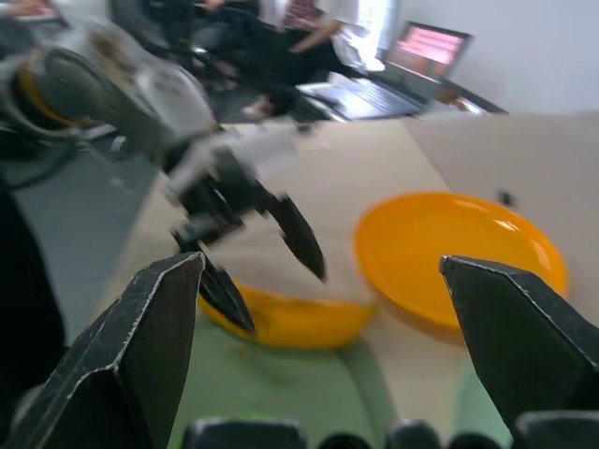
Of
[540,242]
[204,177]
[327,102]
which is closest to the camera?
[204,177]

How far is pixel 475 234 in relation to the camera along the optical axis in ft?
1.321

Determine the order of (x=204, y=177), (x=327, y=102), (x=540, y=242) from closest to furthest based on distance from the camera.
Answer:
1. (x=204, y=177)
2. (x=540, y=242)
3. (x=327, y=102)

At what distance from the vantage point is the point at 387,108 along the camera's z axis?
1.081 metres

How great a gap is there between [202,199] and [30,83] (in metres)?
0.176

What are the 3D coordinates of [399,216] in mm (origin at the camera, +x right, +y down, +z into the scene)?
(117, -9, 417)

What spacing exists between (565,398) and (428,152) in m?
0.554

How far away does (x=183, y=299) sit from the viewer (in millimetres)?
85

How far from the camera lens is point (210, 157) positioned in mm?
253

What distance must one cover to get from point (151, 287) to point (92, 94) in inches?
10.50

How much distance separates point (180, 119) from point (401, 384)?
0.840 feet

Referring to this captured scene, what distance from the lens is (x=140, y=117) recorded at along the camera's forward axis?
27.6 cm

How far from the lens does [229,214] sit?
0.257 m

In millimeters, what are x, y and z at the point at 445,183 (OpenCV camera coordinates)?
(201, -55, 497)

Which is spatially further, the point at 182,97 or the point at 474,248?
the point at 474,248

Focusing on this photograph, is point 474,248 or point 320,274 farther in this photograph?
point 474,248

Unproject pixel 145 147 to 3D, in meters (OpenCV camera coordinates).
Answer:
(-0.118, -0.061, 0.290)

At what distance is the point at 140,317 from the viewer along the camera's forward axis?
65 millimetres

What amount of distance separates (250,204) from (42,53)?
0.196 m

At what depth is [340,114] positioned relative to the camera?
3.416 ft

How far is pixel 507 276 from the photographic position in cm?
7.6

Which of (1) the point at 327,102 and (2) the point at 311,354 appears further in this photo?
(1) the point at 327,102

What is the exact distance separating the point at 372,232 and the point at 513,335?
31.4 cm
